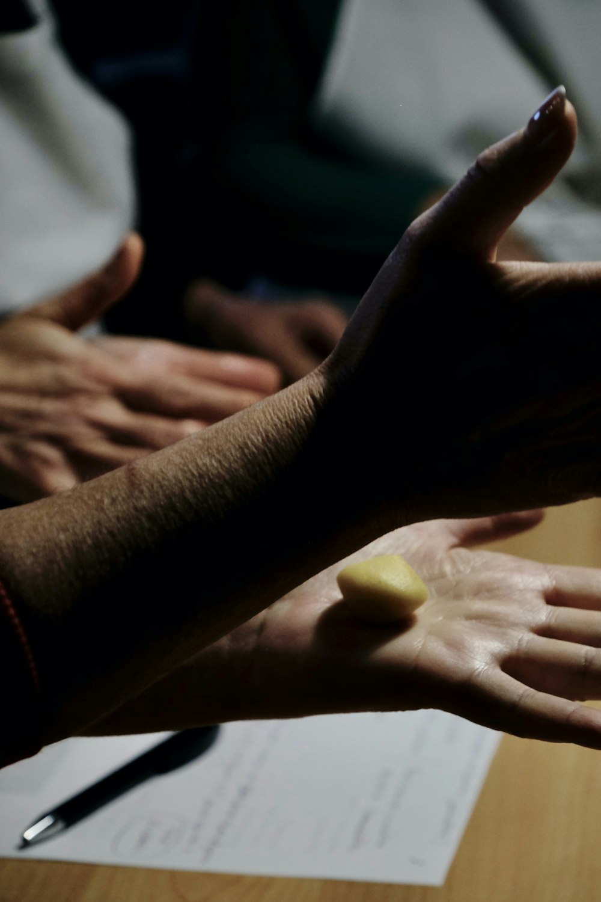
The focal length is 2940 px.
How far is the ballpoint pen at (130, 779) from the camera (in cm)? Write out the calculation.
Edge pixels: (21, 837), (220, 727)
Actual size across the view ≈ 7.7 cm
Size in the image = √((220 - 21)² + (837 - 727)²) = 227 px
Depth = focal length × actual size / size in the image = 2940 × 7.7 / 227 = 99.7 cm
